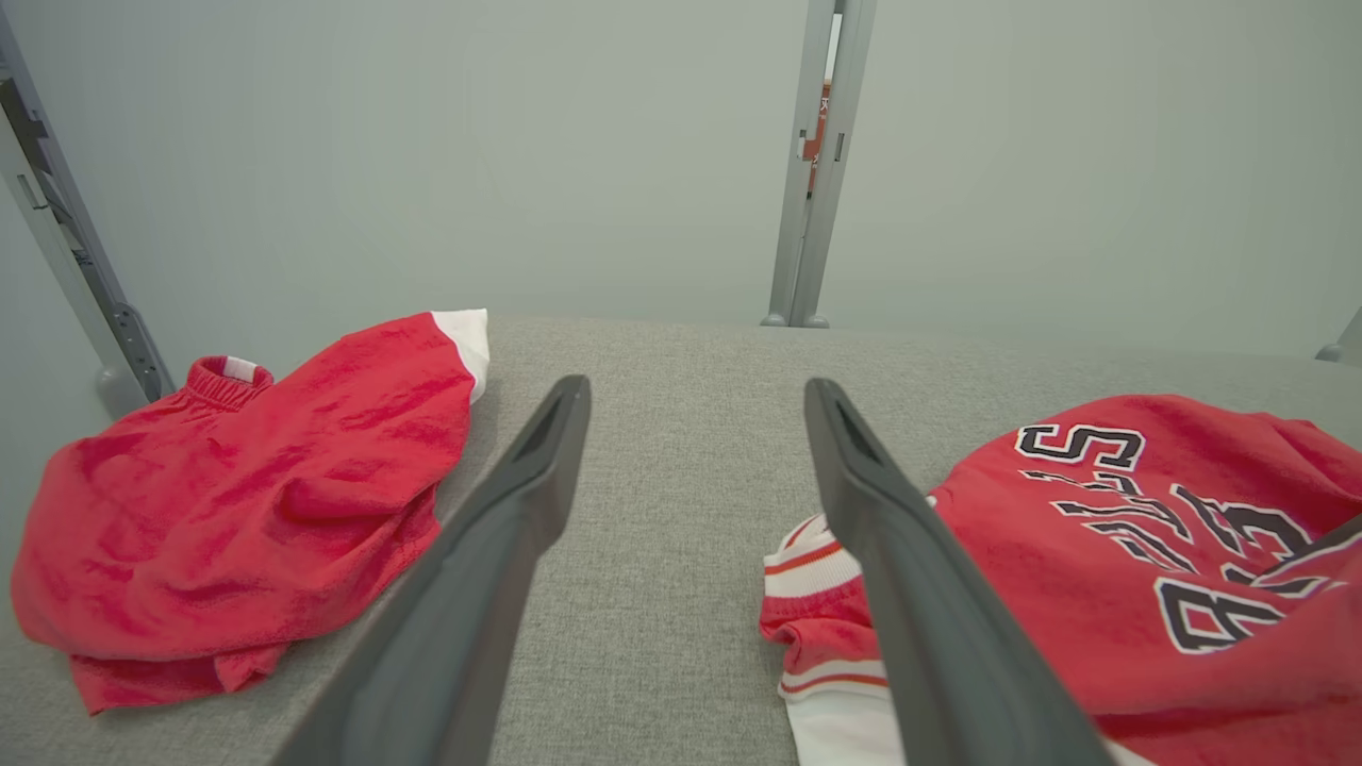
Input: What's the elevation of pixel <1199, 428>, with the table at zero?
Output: Its height is 0.039 m.
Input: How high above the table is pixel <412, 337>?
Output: Its height is 0.053 m.
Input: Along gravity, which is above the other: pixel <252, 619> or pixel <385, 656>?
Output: It's pixel <385, 656>.
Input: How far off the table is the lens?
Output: It's 0.199 m up.
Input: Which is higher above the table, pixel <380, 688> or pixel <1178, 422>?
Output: It's pixel <380, 688>.
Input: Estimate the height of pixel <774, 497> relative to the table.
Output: It's 0.000 m up.
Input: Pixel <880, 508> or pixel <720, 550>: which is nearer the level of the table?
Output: Pixel <720, 550> is lower.
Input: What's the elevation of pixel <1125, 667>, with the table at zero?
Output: Its height is 0.040 m.
